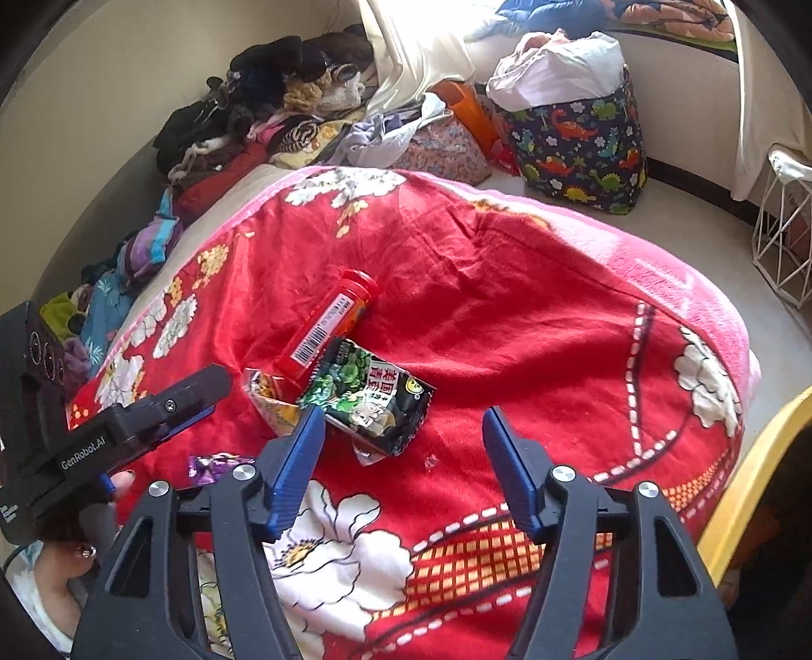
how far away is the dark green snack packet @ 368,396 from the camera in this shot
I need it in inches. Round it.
About 6 inches.
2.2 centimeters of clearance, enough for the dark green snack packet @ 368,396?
No.
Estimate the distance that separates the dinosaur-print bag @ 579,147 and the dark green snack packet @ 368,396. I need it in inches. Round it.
Around 39 inches, point to point.
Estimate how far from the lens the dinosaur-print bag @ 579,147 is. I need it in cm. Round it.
The camera is 72 centimeters from the dinosaur-print bag @ 579,147.
